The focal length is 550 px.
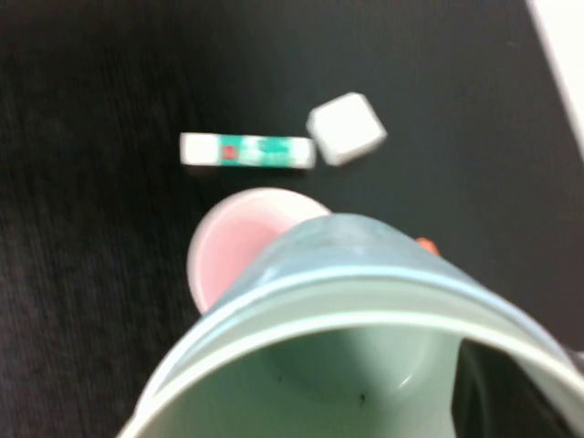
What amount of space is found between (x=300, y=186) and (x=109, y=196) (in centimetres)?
12.7

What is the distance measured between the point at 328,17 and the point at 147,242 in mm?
209

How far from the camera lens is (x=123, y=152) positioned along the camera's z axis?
0.370 metres

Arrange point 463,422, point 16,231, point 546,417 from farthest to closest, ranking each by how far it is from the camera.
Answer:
point 16,231 → point 463,422 → point 546,417

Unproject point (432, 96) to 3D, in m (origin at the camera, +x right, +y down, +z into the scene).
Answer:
(0.109, -0.095, 0.407)

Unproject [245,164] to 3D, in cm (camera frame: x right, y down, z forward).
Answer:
(-2.6, -4.1, 37.6)

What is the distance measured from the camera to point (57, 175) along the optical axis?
362 millimetres

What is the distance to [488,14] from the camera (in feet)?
1.391

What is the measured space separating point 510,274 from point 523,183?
68 mm

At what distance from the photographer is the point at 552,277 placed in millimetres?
390

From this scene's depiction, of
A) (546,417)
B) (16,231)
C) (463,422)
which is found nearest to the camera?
(546,417)

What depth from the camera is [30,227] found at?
35.3 centimetres

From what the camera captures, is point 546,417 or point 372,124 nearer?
point 546,417

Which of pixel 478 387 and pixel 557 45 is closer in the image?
pixel 478 387

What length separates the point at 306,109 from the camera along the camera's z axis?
1.288 feet

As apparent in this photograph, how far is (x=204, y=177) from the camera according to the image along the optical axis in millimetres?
373

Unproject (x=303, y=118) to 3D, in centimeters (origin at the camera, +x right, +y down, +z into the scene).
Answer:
(1.3, -7.6, 39.1)

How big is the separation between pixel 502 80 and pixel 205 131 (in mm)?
224

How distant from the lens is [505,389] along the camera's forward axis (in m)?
0.089

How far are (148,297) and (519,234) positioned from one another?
0.260m

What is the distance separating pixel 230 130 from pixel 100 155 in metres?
0.088

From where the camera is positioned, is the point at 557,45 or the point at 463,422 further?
the point at 557,45

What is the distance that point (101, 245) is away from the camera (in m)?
0.356
